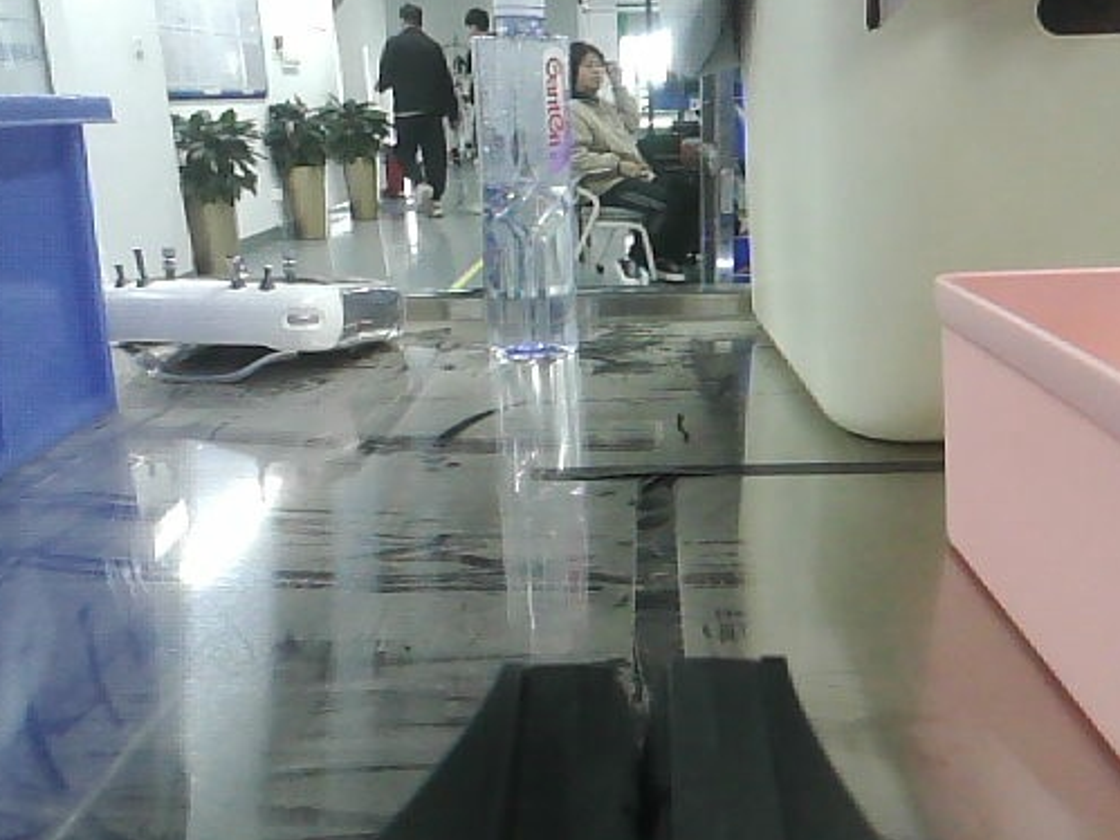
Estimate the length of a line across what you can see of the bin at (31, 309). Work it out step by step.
Real size ~ 16.6 cm
Edge pixels: (31, 97), (31, 457)
Apparent size = 457 - 97 = 360 px
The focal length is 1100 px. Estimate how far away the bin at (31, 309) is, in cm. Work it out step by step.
Depth = focal length * real size / apparent size = 1100 * 16.6 / 360 = 50.7 cm
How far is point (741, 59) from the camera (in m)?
0.750
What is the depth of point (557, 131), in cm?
67.9
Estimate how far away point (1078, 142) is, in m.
0.481
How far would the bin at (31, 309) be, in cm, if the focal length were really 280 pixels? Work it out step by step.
Depth = focal length * real size / apparent size = 280 * 16.6 / 360 = 12.9 cm
